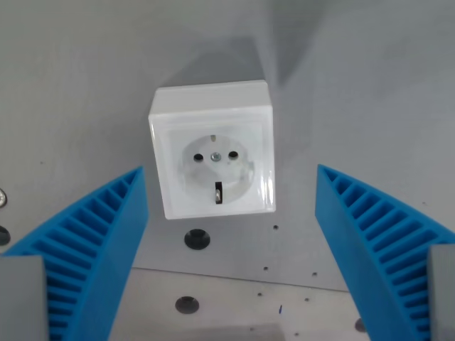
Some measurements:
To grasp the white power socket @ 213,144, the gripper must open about 6.0 centimeters.
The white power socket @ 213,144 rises 5.0 centimeters from the work surface.
